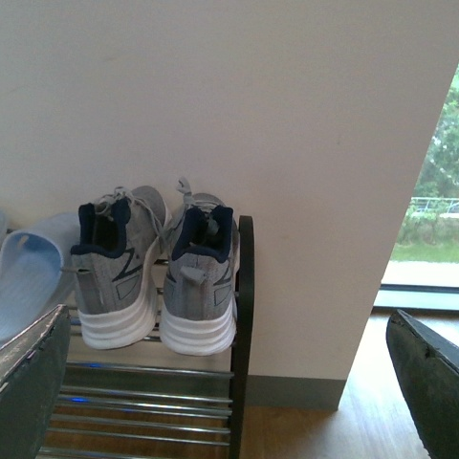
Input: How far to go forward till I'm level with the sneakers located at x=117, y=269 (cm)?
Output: Still 24.6 centimetres.
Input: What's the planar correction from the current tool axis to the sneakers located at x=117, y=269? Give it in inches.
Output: The gripper should go 3.6 inches to the left and 6.2 inches down.
